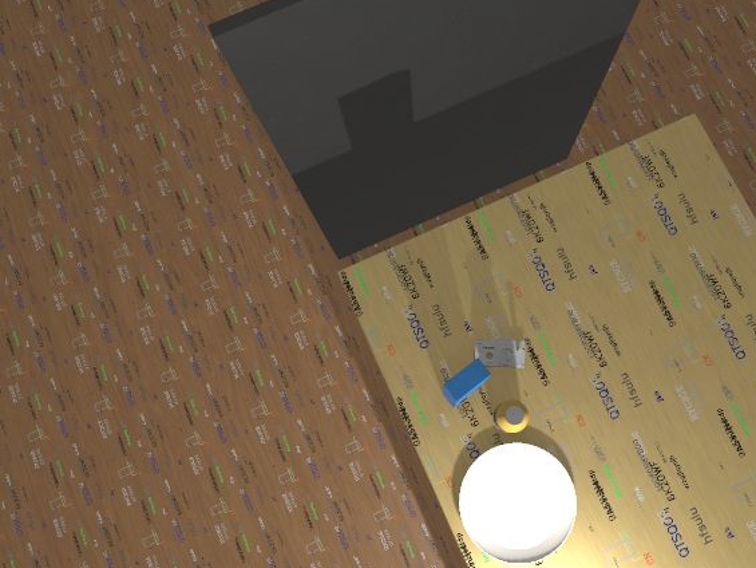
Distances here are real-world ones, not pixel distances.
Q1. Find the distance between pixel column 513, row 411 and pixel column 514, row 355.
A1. Roughly 0.14 meters

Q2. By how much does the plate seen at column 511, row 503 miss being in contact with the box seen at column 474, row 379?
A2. Roughly 0.09 meters

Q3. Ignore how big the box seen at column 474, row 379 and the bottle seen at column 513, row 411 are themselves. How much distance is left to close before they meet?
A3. Roughly 0.04 meters

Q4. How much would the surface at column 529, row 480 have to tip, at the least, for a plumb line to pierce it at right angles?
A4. Roughly 0 deg

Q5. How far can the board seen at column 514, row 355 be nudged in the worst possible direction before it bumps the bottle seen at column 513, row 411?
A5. Roughly 0.06 meters

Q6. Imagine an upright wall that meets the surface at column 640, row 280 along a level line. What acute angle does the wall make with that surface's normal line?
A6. Roughly 0 deg

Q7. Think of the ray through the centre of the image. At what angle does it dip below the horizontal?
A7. Roughly 77 deg

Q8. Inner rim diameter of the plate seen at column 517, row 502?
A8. Roughly 0.19 meters

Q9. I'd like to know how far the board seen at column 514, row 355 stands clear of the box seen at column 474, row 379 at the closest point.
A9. Roughly 0.01 meters

